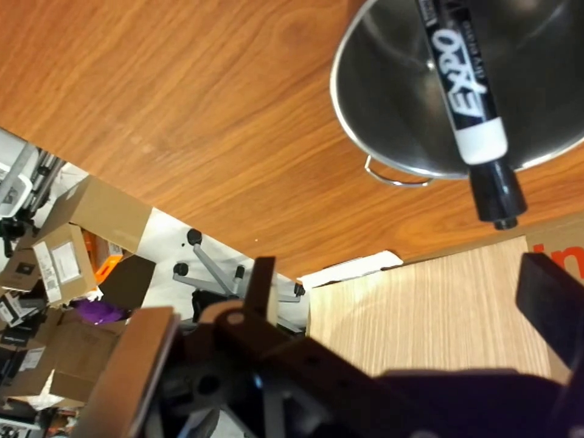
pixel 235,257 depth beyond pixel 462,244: 1.84 m
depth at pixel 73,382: 2.51 m
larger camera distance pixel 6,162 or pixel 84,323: Pixel 84,323
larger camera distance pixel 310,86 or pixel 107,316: Pixel 107,316
